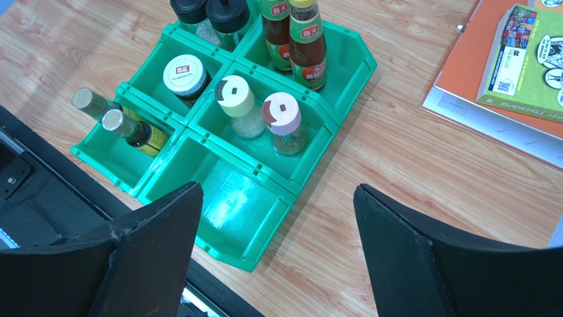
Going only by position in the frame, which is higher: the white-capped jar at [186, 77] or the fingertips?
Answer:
The white-capped jar at [186, 77] is higher in the frame.
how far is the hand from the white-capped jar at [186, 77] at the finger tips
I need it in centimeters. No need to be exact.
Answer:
That's about 31 cm.
